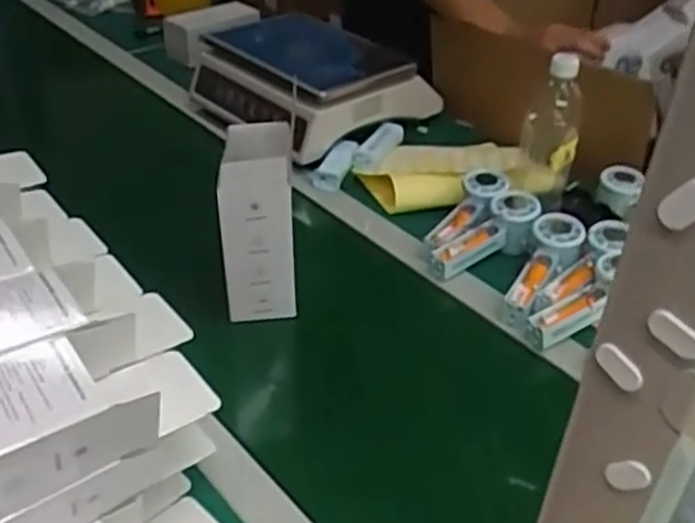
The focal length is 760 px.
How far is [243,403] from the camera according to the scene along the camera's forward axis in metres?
1.008

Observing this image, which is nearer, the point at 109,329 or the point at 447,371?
the point at 109,329

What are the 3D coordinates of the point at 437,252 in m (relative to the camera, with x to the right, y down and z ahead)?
(0.105, -0.010, 0.885)

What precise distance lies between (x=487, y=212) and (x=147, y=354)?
0.494 meters

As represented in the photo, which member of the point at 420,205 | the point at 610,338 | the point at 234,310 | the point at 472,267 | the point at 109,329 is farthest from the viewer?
the point at 420,205

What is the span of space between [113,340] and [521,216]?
1.803 ft

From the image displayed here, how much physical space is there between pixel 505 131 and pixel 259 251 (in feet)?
2.008

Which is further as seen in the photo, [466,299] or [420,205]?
[420,205]

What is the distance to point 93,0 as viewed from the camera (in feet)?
5.202

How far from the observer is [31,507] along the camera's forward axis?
459mm

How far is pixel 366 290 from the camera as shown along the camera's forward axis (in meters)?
0.967

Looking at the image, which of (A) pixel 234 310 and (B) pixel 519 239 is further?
(B) pixel 519 239

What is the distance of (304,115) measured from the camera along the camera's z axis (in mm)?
1035

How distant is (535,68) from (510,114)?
8.6 centimetres

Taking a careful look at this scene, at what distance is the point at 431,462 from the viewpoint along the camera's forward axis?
0.919 m

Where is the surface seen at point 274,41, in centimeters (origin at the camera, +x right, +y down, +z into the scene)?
(-10.9, -32.7, 113.4)

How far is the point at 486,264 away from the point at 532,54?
396 mm

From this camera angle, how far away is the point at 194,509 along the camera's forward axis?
0.615 meters

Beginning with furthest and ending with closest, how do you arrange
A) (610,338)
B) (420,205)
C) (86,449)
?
(420,205)
(86,449)
(610,338)

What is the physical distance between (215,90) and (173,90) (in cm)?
14.5

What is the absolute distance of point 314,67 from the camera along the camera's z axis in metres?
1.140

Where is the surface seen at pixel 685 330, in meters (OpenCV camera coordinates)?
(0.103, 0.021, 0.233)

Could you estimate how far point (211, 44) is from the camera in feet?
3.878
